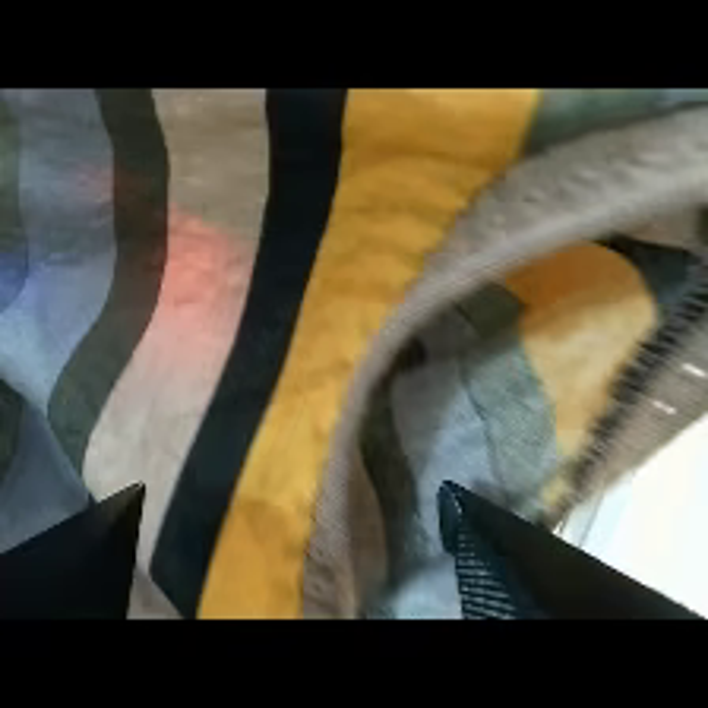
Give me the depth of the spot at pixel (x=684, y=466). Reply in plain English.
The camera sees the spot at pixel (x=684, y=466) at a depth of 412 mm.
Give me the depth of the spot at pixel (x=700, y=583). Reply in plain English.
The camera sees the spot at pixel (x=700, y=583) at a depth of 407 mm.
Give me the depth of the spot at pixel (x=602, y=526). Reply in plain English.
The camera sees the spot at pixel (x=602, y=526) at a depth of 377 mm.
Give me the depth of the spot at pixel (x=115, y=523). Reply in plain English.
The camera sees the spot at pixel (x=115, y=523) at a depth of 141 mm.
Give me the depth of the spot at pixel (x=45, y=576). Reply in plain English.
The camera sees the spot at pixel (x=45, y=576) at a depth of 117 mm.
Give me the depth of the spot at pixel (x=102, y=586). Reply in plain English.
The camera sees the spot at pixel (x=102, y=586) at a depth of 138 mm.
